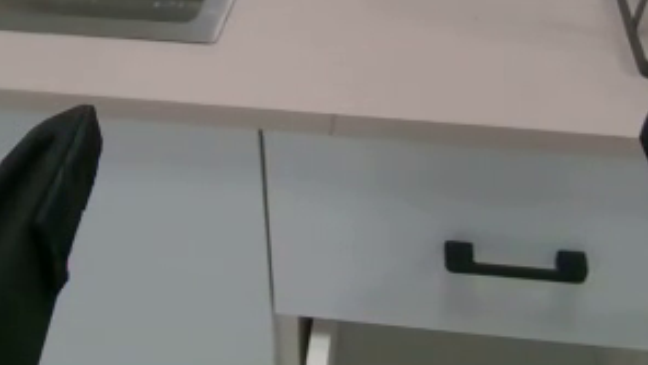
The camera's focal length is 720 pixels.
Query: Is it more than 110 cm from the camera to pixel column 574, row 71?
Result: No
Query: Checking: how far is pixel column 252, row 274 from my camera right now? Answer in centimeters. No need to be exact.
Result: 57
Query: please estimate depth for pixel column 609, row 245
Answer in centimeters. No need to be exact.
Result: 51
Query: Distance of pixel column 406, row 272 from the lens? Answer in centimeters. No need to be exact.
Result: 55
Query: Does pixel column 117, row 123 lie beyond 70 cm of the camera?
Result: No
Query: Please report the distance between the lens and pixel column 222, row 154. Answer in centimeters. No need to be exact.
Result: 49
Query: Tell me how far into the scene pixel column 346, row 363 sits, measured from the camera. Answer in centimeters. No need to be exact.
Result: 76
